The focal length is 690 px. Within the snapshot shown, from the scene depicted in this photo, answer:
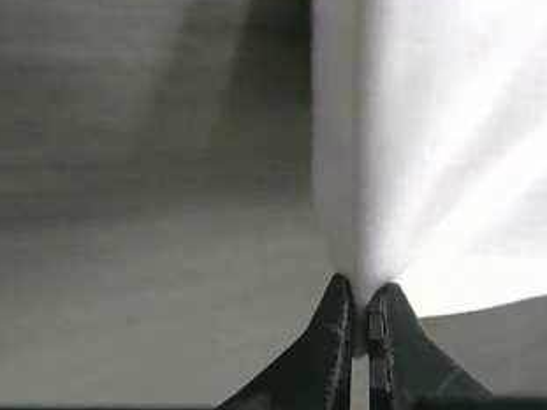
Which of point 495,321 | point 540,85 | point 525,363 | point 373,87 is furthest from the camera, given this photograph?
point 525,363

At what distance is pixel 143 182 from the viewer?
5.89 inches

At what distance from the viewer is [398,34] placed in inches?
5.78

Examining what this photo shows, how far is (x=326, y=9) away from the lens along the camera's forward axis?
149mm

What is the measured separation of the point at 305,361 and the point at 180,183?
0.225 ft

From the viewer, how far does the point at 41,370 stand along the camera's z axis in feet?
0.512

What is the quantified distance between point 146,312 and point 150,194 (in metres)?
0.031

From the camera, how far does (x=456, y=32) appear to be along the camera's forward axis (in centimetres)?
15.8

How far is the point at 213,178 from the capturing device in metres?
0.161

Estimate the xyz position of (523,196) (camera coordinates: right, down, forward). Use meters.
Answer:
(0.066, -0.002, 0.175)

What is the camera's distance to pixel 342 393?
8.5 centimetres

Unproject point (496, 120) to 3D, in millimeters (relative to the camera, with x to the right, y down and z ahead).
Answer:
(56, -21, 169)

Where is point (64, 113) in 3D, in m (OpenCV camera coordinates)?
(-0.037, -0.017, 0.132)

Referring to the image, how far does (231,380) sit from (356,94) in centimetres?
9.4

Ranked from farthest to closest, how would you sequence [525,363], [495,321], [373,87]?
1. [525,363]
2. [495,321]
3. [373,87]

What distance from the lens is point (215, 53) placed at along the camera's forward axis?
0.146 metres

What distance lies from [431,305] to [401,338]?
6.6 cm

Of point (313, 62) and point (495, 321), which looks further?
point (495, 321)

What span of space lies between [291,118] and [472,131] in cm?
4.4

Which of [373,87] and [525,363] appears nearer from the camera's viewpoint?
[373,87]

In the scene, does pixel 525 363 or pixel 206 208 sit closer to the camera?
pixel 206 208

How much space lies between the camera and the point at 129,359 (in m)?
0.170

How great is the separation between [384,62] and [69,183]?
0.068 metres
